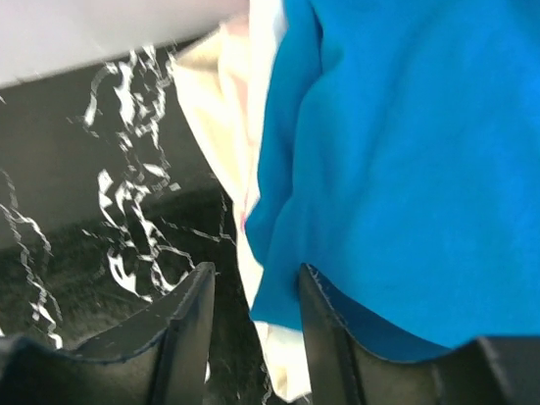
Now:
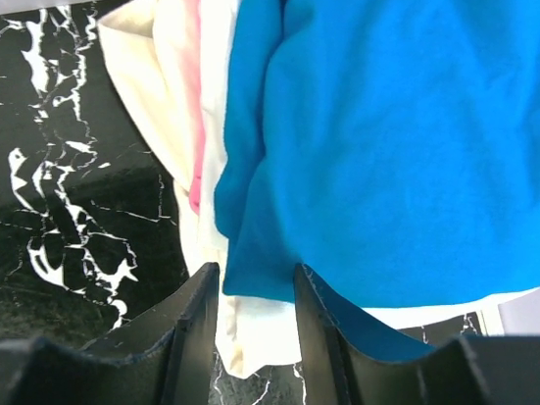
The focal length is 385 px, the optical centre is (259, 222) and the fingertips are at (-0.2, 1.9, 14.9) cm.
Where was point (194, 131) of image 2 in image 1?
[249, 161]
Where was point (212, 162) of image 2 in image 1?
[249, 195]
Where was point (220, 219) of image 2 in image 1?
[253, 248]
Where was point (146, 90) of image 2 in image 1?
[212, 121]
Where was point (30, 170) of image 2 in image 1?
[115, 190]
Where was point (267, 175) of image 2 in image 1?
[291, 210]
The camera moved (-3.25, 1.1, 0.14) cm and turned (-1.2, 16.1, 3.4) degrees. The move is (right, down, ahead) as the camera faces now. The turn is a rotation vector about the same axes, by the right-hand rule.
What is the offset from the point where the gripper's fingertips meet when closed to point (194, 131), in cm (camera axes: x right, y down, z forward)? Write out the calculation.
Same point in image 1: (249, 161)
Lens distortion: small
With the camera's turn undone = (249, 161) rotated by (1.2, -16.1, -3.4) degrees = (133, 153)
Disparity in x = 133 - 194 = -61 px
Pixels from centre = 133 - 259 = -126 px
Depth = (focal length · move right - pixels from centre · move ahead) / disparity = (385 · (-3.25) - (-126) · 0.14) / (-61) = (-1251.25 - (-17.64)) / (-61) = -1233.61 / (-61) = 20.2 cm
Right of the camera = (x - centre x) · depth / focal length = (194 - 259) · 20.2 / 385 = -3.4 cm
Down from the camera = (y - centre y) · depth / focal length = (131 - 222) · 20.2 / 385 = -4.8 cm
From the fingertips = (right, down, depth) - fingertips = (-3.4, -4.8, 20.2) - (-0.2, 1.9, 14.9) = (-3.2, -6.7, 5.3) cm
Between the fingers? no
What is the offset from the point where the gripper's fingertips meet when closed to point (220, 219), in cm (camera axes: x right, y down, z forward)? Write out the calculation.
Same point in image 1: (253, 248)
Lens distortion: small
With the camera's turn undone = (253, 248) rotated by (1.2, -16.1, -3.4) degrees = (143, 244)
Disparity in x = 143 - 220 = -77 px
Pixels from centre = 143 - 259 = -116 px
Depth = (focal length · move right - pixels from centre · move ahead) / disparity = (385 · (-3.25) - (-116) · 0.14) / (-77) = (-1251.25 - (-16.24)) / (-77) = -1235.01 / (-77) = 16.0 cm
Right of the camera = (x - centre x) · depth / focal length = (220 - 259) · 16.0 / 385 = -1.6 cm
Down from the camera = (y - centre y) · depth / focal length = (219 - 222) · 16.0 / 385 = -0.1 cm
From the fingertips = (right, down, depth) - fingertips = (-1.6, -0.1, 16.0) - (-0.2, 1.9, 14.9) = (-1.4, -2.0, 1.1) cm
Between the fingers? no
